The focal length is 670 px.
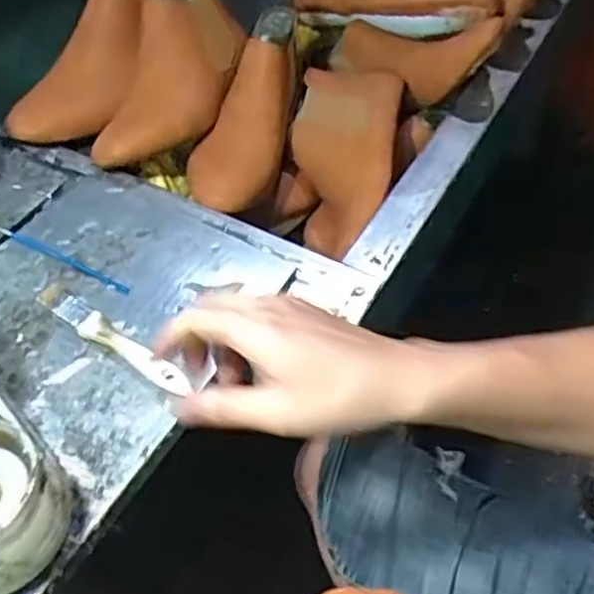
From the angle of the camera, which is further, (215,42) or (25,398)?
(215,42)

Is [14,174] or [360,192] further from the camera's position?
[360,192]

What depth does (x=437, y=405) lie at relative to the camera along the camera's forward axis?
39.3 cm

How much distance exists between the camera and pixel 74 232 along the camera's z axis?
607 millimetres

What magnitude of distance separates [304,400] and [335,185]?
0.402 m

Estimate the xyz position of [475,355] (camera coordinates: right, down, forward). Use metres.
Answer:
(0.106, 0.034, 0.400)

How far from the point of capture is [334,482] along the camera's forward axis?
68.3 centimetres

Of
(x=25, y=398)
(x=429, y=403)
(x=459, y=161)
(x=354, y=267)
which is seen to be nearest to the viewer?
(x=429, y=403)

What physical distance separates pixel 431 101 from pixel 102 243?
1.478 ft

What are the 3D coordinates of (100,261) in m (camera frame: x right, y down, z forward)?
(-0.170, -0.031, 0.583)

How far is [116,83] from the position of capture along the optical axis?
0.729m

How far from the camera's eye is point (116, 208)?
0.632 metres

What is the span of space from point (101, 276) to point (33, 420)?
142 mm

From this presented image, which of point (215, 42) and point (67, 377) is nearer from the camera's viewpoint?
point (67, 377)

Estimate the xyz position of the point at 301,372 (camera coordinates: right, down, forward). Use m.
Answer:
(0.003, 0.044, 0.393)

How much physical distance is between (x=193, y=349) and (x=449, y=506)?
0.326 m

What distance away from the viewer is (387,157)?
2.353 feet

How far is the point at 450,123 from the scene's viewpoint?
2.423 feet

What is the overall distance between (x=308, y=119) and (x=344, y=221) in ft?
0.418

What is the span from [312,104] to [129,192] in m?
0.244

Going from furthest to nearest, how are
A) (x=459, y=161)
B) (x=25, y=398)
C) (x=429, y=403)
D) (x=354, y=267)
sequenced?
1. (x=459, y=161)
2. (x=354, y=267)
3. (x=25, y=398)
4. (x=429, y=403)

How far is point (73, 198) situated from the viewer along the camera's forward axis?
642 millimetres

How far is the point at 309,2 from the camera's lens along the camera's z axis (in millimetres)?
880
